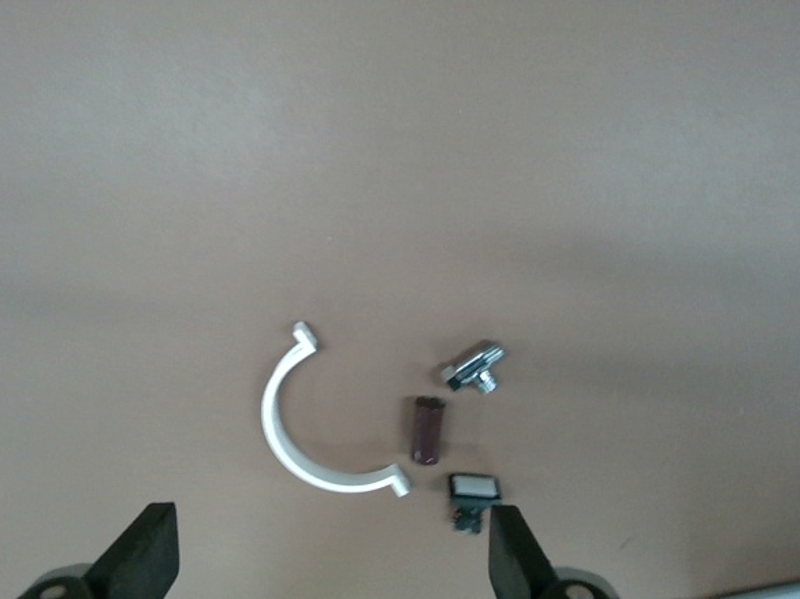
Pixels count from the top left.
Should someone push the silver fitting rightward, as the camera sees it, to bring it within the gripper's reach?

No

With left and right reversed by mistake, which of the silver fitting or the white arc-shaped clip would be picked as 'the one on the left'?

The silver fitting

